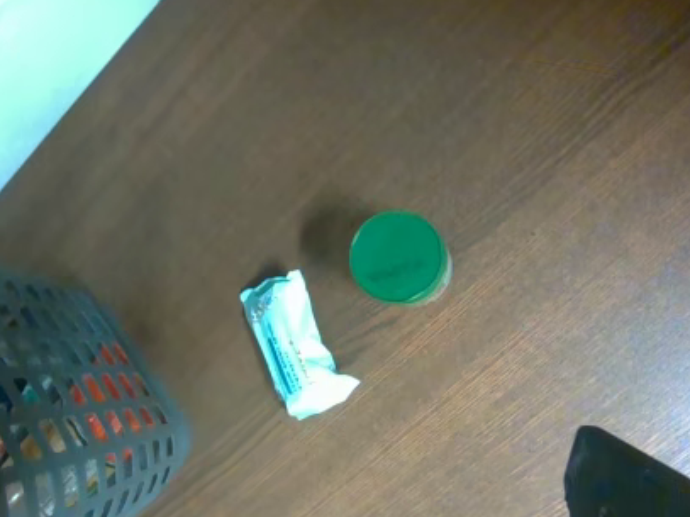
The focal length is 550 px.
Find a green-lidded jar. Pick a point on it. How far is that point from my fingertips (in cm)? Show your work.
Where the fingertips would meet: pixel (285, 455), depth: about 9.5 cm
Green-lidded jar: pixel (399, 258), depth: about 38.9 cm
Ahead = object depth - fingertip depth = 38.9 - 9.5 = 29.4 cm
Right of the fingertips: about 8.0 cm
Down from the fingertips: about -3.2 cm
Distance = sqrt(ahead^2 + right^2 + down^2) = sqrt(29.4^2 + 8.0^2 + (-3.2)^2) = 30.6 cm
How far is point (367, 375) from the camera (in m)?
0.470
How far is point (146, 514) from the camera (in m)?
0.526
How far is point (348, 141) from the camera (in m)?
0.502
